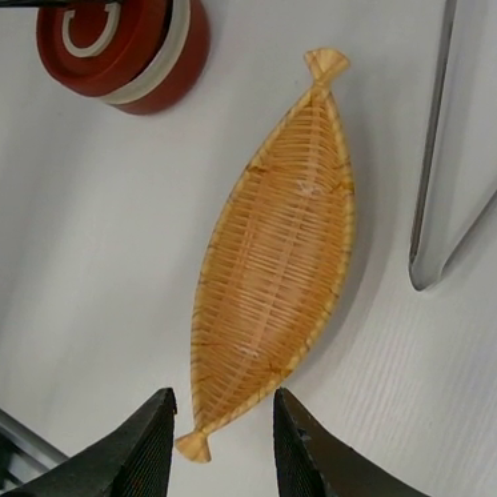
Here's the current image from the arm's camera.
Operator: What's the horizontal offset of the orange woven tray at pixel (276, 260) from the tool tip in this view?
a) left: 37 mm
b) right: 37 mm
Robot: b) right: 37 mm
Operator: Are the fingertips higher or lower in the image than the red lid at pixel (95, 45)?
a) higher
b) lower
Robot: b) lower
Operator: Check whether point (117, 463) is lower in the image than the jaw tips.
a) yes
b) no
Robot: a) yes
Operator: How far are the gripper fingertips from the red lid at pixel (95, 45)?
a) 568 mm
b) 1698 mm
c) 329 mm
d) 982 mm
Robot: c) 329 mm
